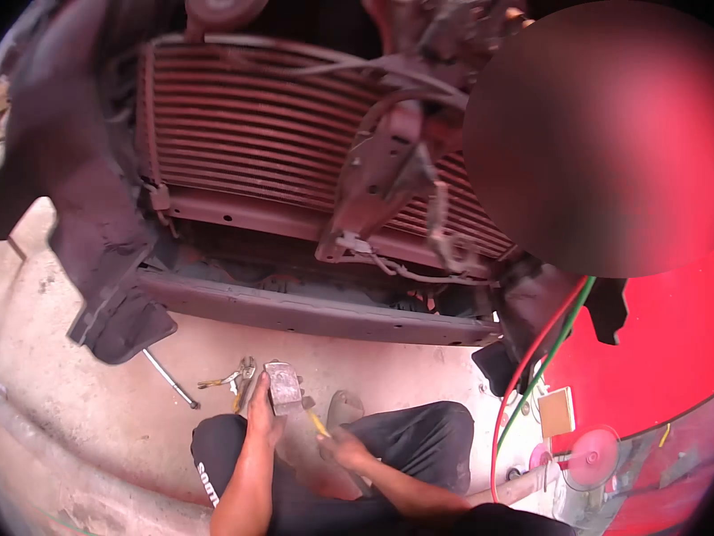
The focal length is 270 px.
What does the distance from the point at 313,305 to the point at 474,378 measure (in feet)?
3.57

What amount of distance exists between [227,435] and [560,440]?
1742 mm

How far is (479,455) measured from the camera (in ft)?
3.04

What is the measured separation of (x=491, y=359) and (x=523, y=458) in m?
1.01

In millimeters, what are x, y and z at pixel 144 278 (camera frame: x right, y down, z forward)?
(-342, 13, 343)

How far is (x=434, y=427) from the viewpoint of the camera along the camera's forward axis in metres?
0.52

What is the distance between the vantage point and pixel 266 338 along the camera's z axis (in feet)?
3.12

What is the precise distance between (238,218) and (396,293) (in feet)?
1.68

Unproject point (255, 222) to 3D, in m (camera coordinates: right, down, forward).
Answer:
(-0.150, -0.068, 0.384)

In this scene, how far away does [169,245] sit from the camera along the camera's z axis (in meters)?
0.48

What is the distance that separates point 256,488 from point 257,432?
0.10 metres

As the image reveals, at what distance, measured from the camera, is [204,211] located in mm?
358

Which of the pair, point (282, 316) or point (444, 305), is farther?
point (444, 305)

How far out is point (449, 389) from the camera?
1.09m

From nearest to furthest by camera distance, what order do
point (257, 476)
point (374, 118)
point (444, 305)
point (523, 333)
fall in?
point (374, 118)
point (257, 476)
point (523, 333)
point (444, 305)

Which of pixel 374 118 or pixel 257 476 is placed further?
pixel 257 476

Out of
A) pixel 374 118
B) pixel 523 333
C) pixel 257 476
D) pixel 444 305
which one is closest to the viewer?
pixel 374 118

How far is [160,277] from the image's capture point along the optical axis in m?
0.36

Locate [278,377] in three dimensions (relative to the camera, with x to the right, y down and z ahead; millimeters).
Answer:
(-145, 203, 465)

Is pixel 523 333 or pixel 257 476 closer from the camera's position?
pixel 257 476

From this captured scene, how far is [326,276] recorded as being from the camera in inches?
28.10

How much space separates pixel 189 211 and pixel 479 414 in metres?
1.33

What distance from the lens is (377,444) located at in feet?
1.90
